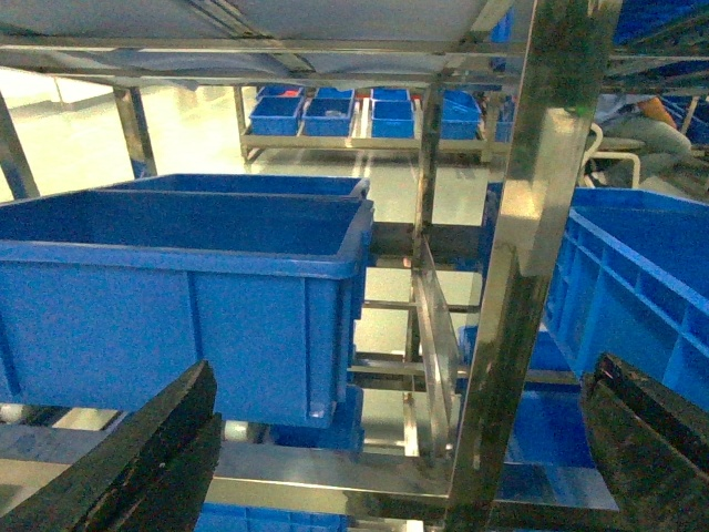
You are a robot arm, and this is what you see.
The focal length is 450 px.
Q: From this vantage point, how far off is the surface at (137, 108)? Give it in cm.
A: 97.8
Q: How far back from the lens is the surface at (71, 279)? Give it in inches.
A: 15.6
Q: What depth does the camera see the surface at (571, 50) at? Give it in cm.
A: 20.0
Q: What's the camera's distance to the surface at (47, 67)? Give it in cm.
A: 70.5
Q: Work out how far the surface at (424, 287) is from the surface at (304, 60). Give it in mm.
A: 432
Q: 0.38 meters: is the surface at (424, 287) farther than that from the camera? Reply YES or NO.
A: YES.
